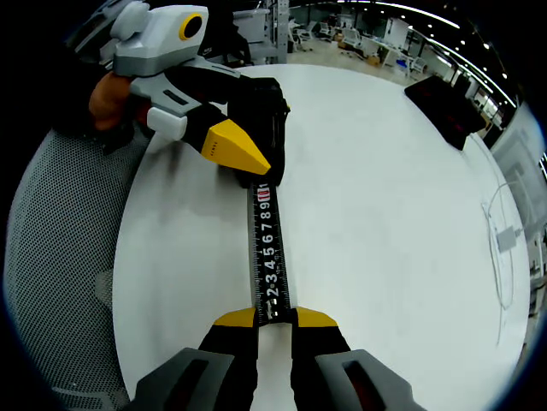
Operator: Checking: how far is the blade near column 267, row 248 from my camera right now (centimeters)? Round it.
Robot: 12 cm
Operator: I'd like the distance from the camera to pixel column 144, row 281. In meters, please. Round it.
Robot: 0.13 m
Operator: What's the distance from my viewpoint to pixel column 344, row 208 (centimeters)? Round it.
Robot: 16 cm
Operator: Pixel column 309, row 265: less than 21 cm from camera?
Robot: yep
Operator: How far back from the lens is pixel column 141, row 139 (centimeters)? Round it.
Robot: 22 cm
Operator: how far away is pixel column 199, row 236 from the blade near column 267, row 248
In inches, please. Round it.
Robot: 3 in
